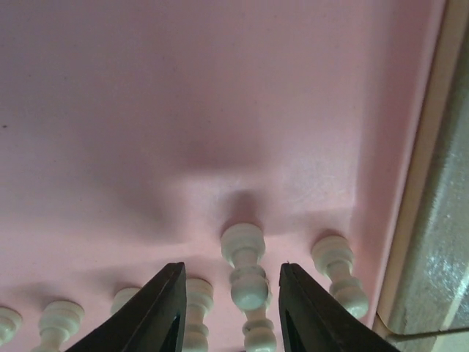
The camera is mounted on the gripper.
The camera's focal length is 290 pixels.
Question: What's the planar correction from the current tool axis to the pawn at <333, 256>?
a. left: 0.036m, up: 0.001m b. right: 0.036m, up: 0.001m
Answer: b

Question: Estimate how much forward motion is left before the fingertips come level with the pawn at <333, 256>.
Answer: 0.011m.

